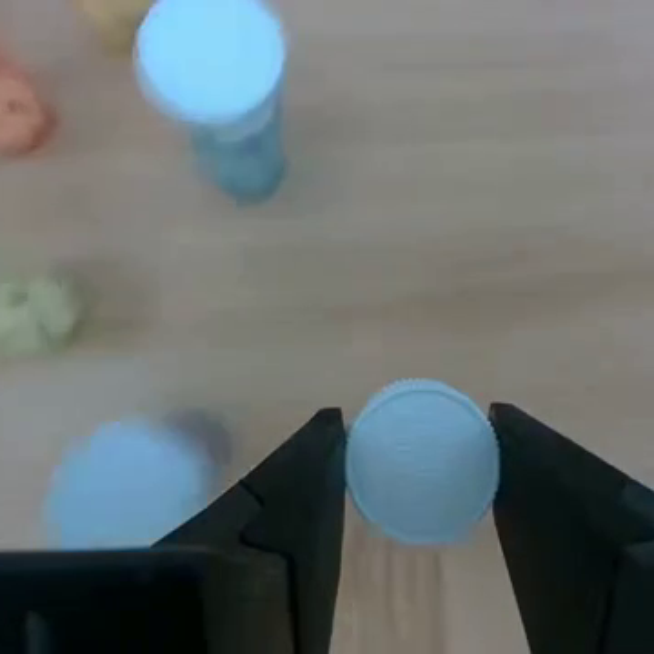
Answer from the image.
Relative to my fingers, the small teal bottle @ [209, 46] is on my left.
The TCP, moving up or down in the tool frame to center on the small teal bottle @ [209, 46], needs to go 7 cm up.
